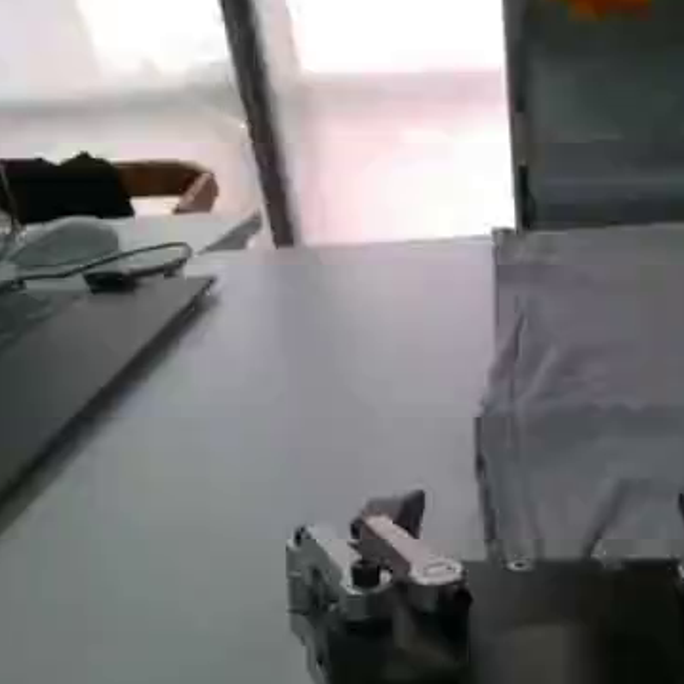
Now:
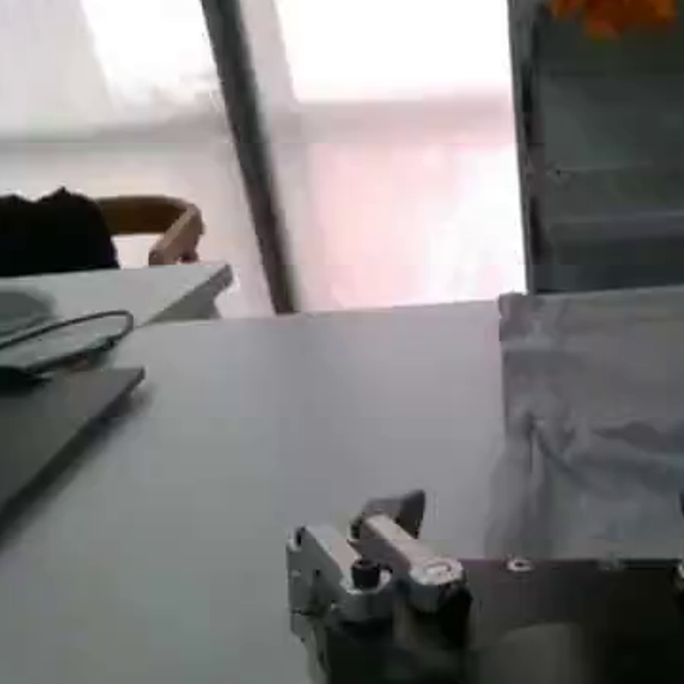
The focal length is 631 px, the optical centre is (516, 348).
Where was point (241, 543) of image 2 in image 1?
[311, 371]
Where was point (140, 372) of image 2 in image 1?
[210, 280]
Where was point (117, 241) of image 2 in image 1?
[135, 202]
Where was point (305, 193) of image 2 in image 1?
[310, 160]
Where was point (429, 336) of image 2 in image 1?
[434, 258]
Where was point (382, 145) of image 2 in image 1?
[382, 116]
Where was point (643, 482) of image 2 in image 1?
[587, 337]
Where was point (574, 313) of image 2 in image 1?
[549, 244]
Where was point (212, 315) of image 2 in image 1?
[246, 254]
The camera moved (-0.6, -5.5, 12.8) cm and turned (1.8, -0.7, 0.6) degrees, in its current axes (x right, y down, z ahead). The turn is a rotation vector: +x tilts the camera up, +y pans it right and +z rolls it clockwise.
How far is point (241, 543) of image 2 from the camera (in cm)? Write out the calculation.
In image 1: (311, 371)
Lens distortion: small
Corrected for the turn = (311, 371) rotated by (-1.8, 0.7, -0.6) degrees = (320, 393)
Disparity in y = 393 − 543 = -150 px
Pixels from centre = 393 − 348 = 45 px
Depth = (focal length × move down − pixels from centre × move ahead) ÷ disparity = (631 × (-5.5) − 45 × 12.8) ÷ (-150) = (-3470.5 − 576) ÷ (-150) = -4046.5 ÷ (-150) = 27.0 cm
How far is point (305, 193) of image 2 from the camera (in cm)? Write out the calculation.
In image 1: (310, 160)
Lens distortion: small
Corrected for the turn = (310, 160) rotated by (-1.8, 0.7, -0.6) degrees = (318, 184)
Disparity in x = 318 − 305 = 13 px
Pixels from centre = 318 − 516 = -198 px
Depth = (focal length × move right − pixels from centre × move ahead) ÷ disparity = (631 × (-0.6) − (-198) × 12.8) ÷ 13 = (-378.6 − (-2534.4)) ÷ 13 = 2155.8 ÷ 13 = 165.8 cm
